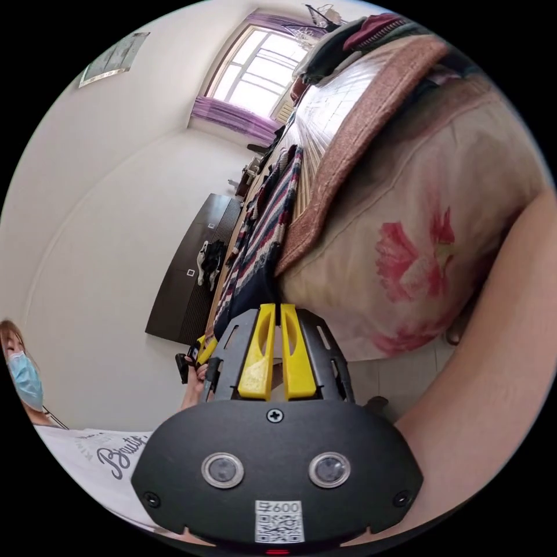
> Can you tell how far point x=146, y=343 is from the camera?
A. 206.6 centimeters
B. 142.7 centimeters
B.
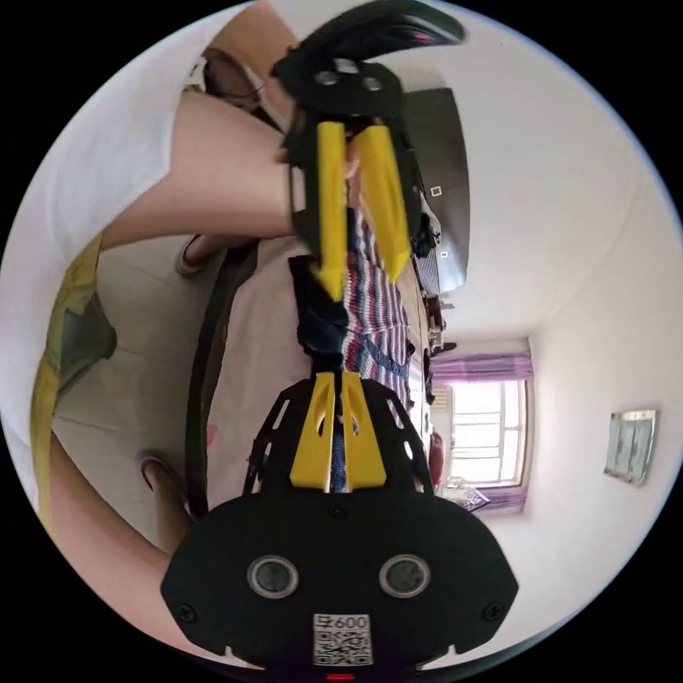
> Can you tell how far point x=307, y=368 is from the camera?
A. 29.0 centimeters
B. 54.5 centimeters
A.
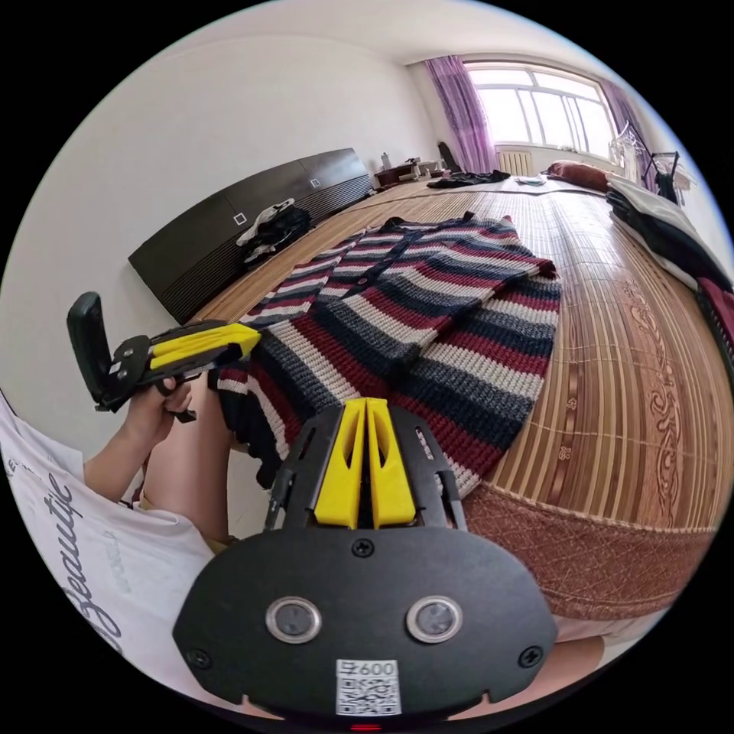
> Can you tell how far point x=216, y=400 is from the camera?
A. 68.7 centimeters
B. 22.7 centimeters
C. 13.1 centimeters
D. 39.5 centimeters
D.
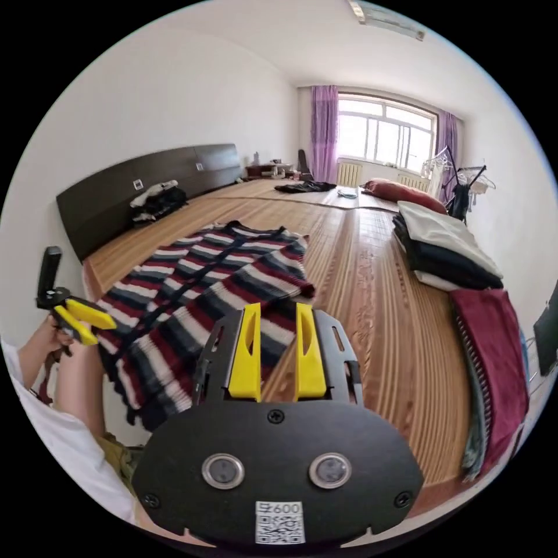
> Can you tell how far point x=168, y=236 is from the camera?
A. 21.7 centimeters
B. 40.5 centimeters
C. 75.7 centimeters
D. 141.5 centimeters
C.
